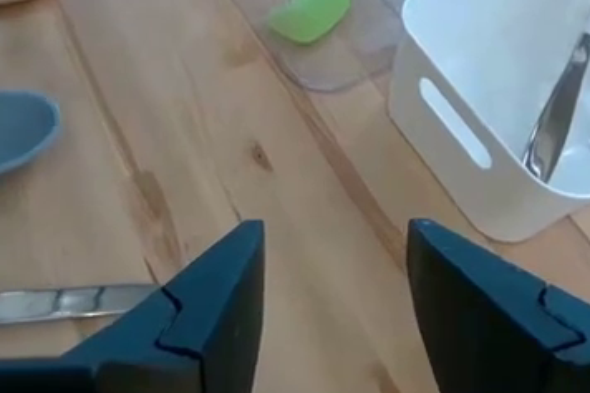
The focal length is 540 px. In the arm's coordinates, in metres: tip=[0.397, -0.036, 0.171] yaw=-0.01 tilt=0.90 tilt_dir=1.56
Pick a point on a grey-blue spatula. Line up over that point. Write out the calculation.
Grey-blue spatula: at (17, 126)
Going straight down, the gripper lands at: (315, 383)
Gap right in the image ≈ -0.169 m
Gap up in the image ≈ 0.130 m
Image right, in the arm's axes = (cos(yaw), sin(yaw)) = (cos(-0.01), sin(-0.01)) = (1.000, -0.010)
Image up, in the arm's axes = (-sin(yaw), cos(yaw)) = (0.010, 1.000)
Move = gap right × image right + gap up × image up = -0.169 × (1.000, -0.010) + 0.130 × (0.010, 1.000) = (-0.168, 0.132) m
New position = tip + move = (0.397, -0.036) + (-0.168, 0.132) = (0.229, 0.096) m
Length of the move = √((-0.168)² + 0.132²) = 0.214 m
Lined up already (within 0.02 m)? 0.214 ≥ 0.02, so no
